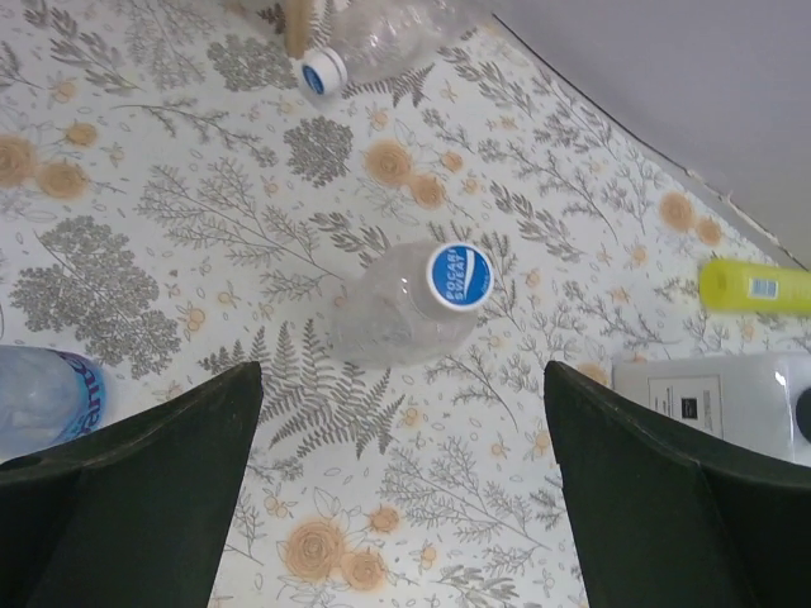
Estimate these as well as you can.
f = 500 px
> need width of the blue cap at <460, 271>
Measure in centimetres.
The blue cap at <460, 271> has a width of 3.0 cm.
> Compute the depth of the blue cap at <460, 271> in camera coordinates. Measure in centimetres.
The camera sees the blue cap at <460, 271> at a depth of 22.0 cm.
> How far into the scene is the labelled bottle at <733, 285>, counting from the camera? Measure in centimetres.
Looking through the camera, the labelled bottle at <733, 285> is about 45.5 cm away.
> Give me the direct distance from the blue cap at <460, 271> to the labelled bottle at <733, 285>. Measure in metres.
From the blue cap at <460, 271> to the labelled bottle at <733, 285> it is 0.363 m.
